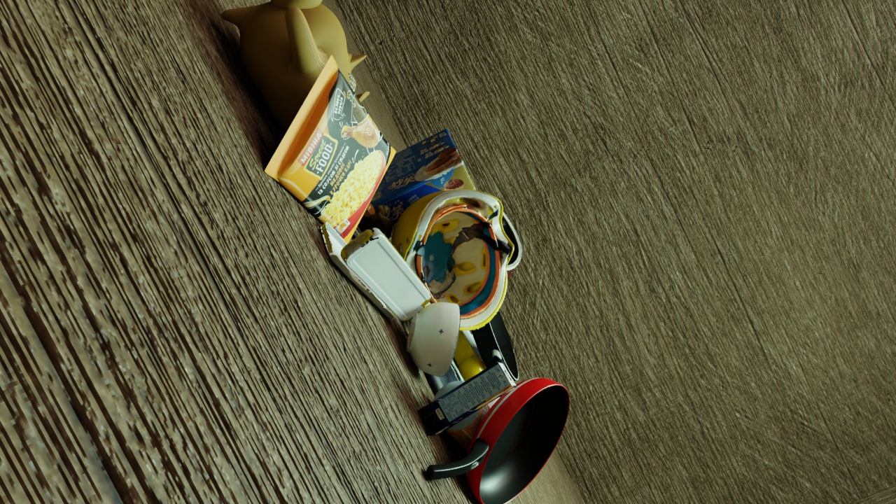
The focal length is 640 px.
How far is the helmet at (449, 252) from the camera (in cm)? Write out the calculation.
Opposite edges: (414, 202), (498, 311)
Real size across the view ~ 23.7 cm
Size in the image = sqrt((498 - 414)**2 + (311 - 202)**2) = 138 px
Distance = focal length * real size / size in the image = 640 * 23.7 / 138 = 109.9 cm
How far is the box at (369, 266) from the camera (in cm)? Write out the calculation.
Opposite edges: (326, 223), (413, 316)
Real size across the view ~ 17.6 cm
Size in the image = sqrt((413 - 326)**2 + (316 - 223)**2) = 127 px
Distance = focal length * real size / size in the image = 640 * 17.6 / 127 = 88.7 cm
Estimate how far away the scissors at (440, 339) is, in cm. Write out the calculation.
Opposite edges: (441, 302), (430, 374)
Real size across the view ~ 12.9 cm
Size in the image = sqrt((441 - 430)**2 + (374 - 302)**2) = 73 px
Distance = focal length * real size / size in the image = 640 * 12.9 / 73 = 113.1 cm
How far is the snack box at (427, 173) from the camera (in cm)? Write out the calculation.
Opposite edges: (365, 216), (467, 169)
Real size across the view ~ 20.8 cm
Size in the image = sqrt((467 - 365)**2 + (216 - 169)**2) = 112 px
Distance = focal length * real size / size in the image = 640 * 20.8 / 112 = 118.9 cm
